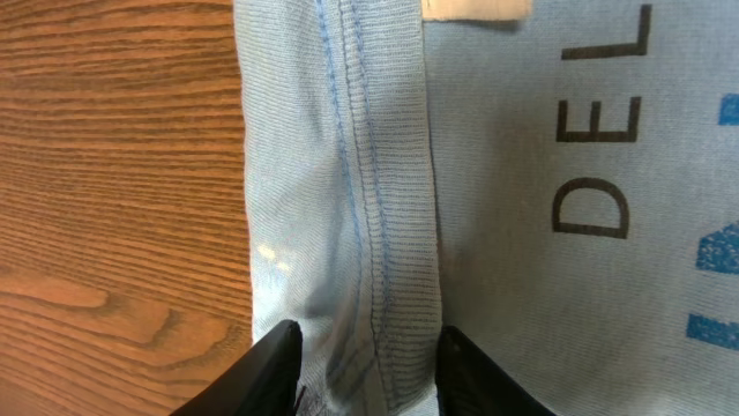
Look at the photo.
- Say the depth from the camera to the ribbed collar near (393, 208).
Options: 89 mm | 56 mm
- 89 mm
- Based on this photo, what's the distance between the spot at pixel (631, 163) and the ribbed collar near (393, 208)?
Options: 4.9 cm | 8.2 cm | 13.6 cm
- 4.9 cm
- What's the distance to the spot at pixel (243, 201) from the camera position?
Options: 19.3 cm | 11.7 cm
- 11.7 cm
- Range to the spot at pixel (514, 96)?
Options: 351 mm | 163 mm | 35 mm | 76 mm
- 76 mm
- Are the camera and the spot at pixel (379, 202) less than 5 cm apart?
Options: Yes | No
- No
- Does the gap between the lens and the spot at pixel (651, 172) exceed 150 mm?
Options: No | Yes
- No
